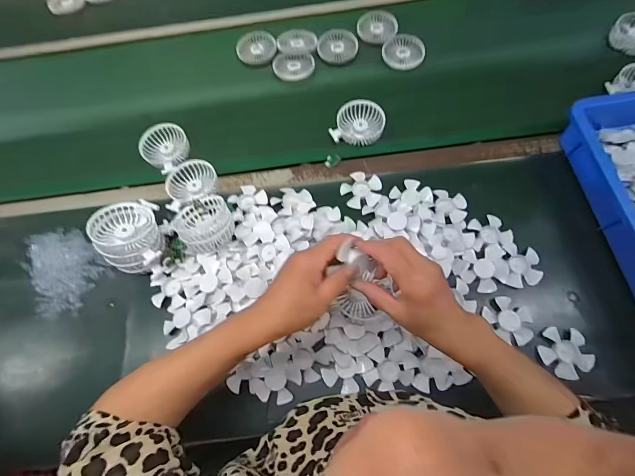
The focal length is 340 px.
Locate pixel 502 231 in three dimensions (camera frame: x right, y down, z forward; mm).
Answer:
(309, -12, 562)

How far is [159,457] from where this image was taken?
0.981 feet

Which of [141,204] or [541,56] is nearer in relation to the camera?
[541,56]

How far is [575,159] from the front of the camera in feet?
1.874

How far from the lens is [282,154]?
946 millimetres

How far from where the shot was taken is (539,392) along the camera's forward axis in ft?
1.175

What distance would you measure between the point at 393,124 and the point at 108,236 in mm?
611

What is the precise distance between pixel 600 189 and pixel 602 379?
0.285 meters

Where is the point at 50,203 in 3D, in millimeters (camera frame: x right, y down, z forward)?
(-516, -66, 647)

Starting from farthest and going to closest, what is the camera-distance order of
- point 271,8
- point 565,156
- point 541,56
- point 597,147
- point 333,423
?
1. point 271,8
2. point 565,156
3. point 597,147
4. point 541,56
5. point 333,423

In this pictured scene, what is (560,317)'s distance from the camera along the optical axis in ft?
1.684

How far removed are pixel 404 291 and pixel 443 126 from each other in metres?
0.471

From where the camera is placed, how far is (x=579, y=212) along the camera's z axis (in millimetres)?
581

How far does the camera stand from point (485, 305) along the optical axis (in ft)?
1.698

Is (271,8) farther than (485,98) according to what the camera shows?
Yes

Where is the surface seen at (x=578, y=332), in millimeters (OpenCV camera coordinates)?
(384, 139, 498)

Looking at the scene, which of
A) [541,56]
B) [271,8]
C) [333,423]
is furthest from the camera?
[271,8]

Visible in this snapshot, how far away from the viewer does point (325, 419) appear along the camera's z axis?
1.104ft

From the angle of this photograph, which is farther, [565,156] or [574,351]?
[565,156]

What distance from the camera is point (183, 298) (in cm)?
54.8

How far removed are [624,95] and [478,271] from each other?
424 mm

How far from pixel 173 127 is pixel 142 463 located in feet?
1.876

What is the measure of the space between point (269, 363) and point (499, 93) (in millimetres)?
563
